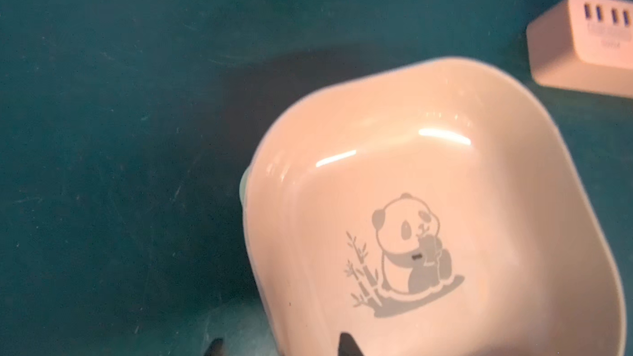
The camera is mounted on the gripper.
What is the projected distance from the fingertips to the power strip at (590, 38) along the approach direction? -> 14.6 cm more.
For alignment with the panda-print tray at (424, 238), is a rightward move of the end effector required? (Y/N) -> Y
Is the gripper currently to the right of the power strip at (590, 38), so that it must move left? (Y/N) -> N
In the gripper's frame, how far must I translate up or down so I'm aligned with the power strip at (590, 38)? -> It's 7.0 cm up in the gripper's frame.
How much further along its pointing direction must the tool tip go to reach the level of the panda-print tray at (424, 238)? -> Looks like 6.5 cm.
